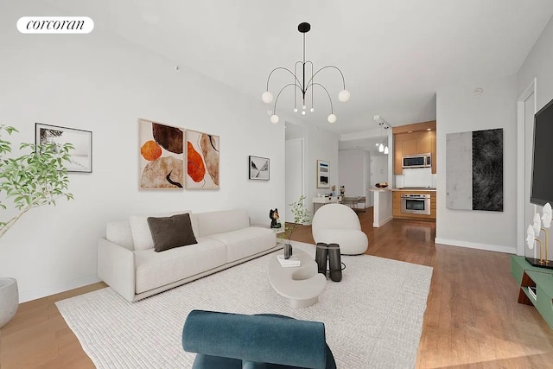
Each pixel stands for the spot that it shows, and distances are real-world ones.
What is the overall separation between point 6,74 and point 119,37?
123 centimetres

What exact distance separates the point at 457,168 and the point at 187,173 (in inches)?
185

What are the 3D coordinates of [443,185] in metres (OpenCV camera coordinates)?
(3.12, 0.02, 4.36)

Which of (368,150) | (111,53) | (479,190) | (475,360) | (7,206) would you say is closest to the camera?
(475,360)

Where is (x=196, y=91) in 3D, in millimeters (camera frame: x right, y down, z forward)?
(-1300, -1518, 3791)

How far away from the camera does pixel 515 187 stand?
3736 mm

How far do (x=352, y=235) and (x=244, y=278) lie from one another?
5.73 ft

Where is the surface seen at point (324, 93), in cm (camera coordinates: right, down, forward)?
(95, -180, 463)

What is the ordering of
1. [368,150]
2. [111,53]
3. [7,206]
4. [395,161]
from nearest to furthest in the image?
[7,206], [111,53], [395,161], [368,150]

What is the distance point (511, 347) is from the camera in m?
1.58

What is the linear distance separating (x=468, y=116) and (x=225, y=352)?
526 cm

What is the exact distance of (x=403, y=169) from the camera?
743 cm

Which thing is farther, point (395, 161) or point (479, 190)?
point (395, 161)

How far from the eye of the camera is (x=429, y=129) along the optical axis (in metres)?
6.56

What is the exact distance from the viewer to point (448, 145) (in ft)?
14.1

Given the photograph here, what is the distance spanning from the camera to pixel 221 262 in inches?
116

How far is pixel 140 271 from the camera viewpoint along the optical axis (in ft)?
7.24

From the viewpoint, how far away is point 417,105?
527 centimetres

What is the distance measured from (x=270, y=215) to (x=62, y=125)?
340cm

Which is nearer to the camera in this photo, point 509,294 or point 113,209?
point 509,294

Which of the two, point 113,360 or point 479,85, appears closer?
point 113,360

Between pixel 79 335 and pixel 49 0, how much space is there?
10.4ft

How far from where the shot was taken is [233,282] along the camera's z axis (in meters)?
2.64
